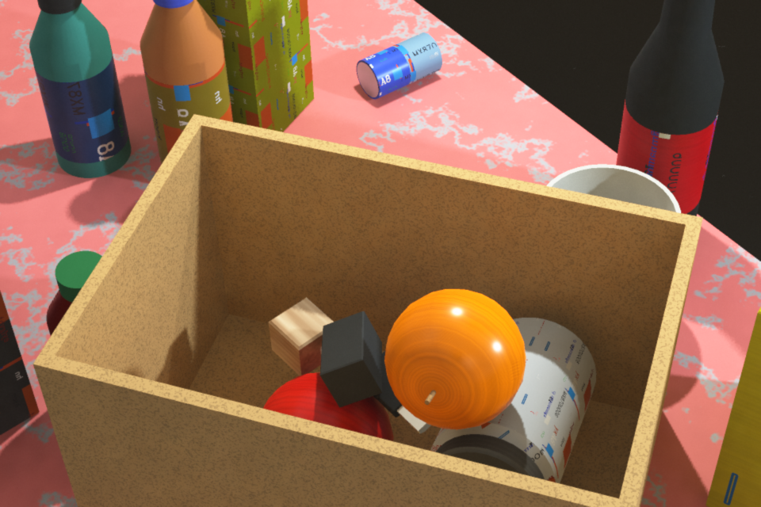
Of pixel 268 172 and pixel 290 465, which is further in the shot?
pixel 268 172

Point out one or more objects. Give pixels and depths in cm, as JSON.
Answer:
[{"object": "battery", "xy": [399, 65], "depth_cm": 106.7}]

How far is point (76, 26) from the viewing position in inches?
37.13

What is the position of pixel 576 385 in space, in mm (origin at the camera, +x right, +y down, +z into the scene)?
(111, 75, 776)

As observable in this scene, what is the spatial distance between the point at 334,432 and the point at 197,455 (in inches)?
3.34

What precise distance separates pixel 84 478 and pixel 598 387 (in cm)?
32.0

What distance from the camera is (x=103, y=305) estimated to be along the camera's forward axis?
2.380 feet

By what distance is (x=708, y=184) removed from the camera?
7.146 ft

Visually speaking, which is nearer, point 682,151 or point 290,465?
point 290,465

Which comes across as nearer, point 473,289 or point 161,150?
point 473,289

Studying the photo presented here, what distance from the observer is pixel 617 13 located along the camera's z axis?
2.497 meters

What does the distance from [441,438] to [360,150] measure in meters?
0.172

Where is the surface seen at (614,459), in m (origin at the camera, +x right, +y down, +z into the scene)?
(0.143, 0.126, 0.835)

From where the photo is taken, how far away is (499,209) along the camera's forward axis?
775 mm

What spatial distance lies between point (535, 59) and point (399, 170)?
167.6 centimetres

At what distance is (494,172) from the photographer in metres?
1.021

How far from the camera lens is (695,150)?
0.887m

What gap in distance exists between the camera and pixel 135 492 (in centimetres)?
73.7
